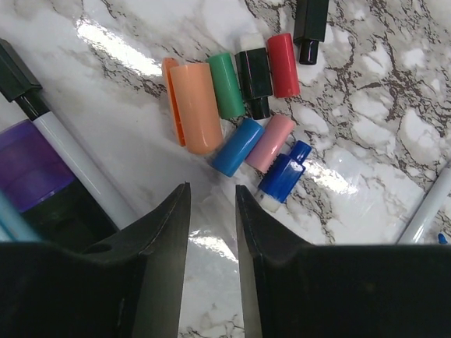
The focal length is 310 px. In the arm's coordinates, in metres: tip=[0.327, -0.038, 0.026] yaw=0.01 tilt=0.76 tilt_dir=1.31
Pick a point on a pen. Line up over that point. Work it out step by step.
Pen: at (436, 197)
Spot straight below the gripper: (208, 187)
Gap right in the picture ≈ 0.142 m
Gap up in the picture ≈ -0.013 m
Picture right, in the arm's axes = (cos(yaw), sin(yaw)) = (cos(0.01), sin(0.01)) = (1.000, 0.010)
Picture up, in the arm's axes = (-sin(yaw), cos(yaw)) = (-0.010, 1.000)
Move = gap right × picture right + gap up × picture up = 0.142 × (1.000, 0.010) + (-0.013) × (-0.010, 1.000) = (0.142, -0.012) m
New position = tip + move = (0.327, -0.038) + (0.142, -0.012) = (0.469, -0.050) m
Length of the move = √(0.142² + (-0.012)²) = 0.143 m
Lined up to begin with (within 0.02 m)? 0.143 ≥ 0.02, so no
